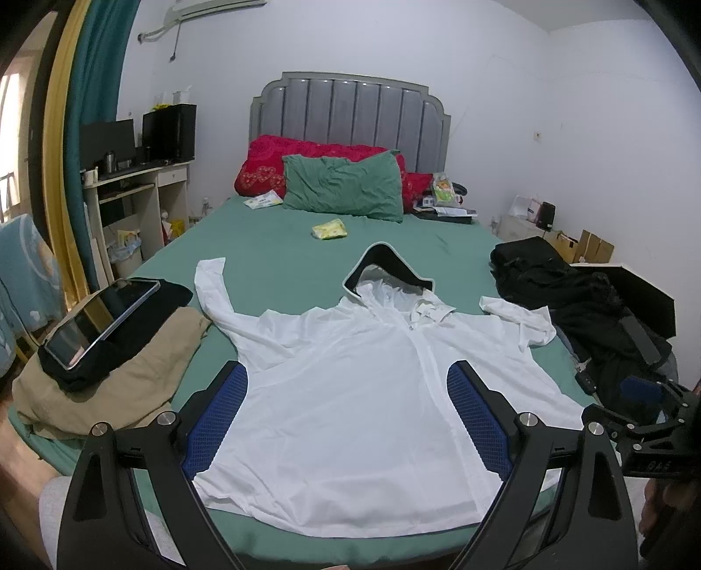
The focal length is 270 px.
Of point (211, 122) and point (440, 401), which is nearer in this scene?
point (440, 401)

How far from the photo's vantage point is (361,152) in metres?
1.476

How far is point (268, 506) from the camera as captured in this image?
0.196 meters

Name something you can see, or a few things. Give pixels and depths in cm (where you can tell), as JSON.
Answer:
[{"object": "green pillow", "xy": [342, 184], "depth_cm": 123.8}, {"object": "headboard", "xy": [351, 114], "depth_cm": 161.0}, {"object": "tablet", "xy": [101, 320]}, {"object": "green bed sheet", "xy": [272, 263], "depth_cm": 72.3}, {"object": "tan garment", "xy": [146, 372], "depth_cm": 29.1}, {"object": "small yellow packet", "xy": [329, 230], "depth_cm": 94.3}]

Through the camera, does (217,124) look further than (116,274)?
Yes

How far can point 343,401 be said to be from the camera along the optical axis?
346 millimetres

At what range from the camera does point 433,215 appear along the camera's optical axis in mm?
1348

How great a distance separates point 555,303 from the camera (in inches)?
21.63

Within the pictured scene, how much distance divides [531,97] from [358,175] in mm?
2003

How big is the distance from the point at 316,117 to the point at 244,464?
1.938 meters

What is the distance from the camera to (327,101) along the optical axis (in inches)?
61.11

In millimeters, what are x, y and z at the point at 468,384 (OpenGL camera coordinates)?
(45, -36, -89)

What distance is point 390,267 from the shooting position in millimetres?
654

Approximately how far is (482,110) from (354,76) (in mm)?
1053

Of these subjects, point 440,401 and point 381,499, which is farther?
point 440,401

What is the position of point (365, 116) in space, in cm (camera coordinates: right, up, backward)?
(12.7, 118.6, -162.2)

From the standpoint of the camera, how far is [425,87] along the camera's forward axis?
150.7cm

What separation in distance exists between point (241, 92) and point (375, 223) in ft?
4.787
